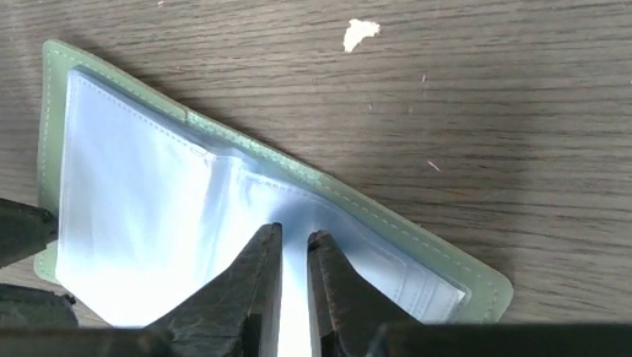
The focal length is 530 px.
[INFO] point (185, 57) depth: 15.6 centimetres.
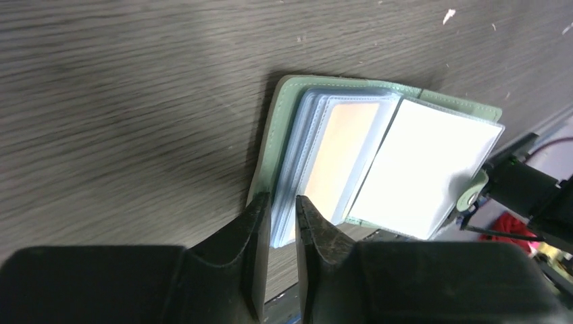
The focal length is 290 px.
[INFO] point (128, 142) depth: 10.0 centimetres.
